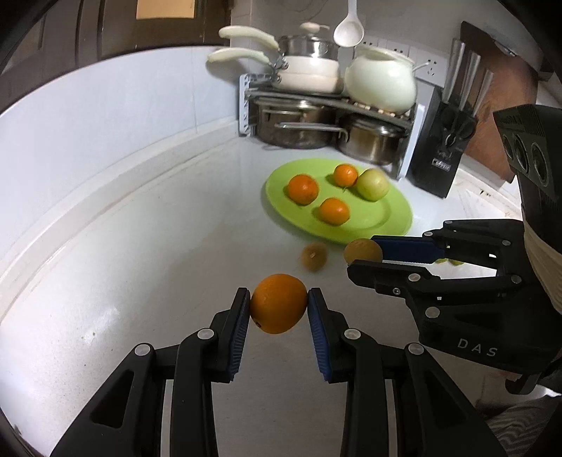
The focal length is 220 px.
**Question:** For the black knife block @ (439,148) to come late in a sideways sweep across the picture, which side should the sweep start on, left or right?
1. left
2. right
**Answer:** 1

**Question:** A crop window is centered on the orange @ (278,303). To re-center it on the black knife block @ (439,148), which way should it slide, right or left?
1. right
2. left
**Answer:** 1

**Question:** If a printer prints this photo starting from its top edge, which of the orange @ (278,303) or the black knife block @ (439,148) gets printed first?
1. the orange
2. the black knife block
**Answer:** 2

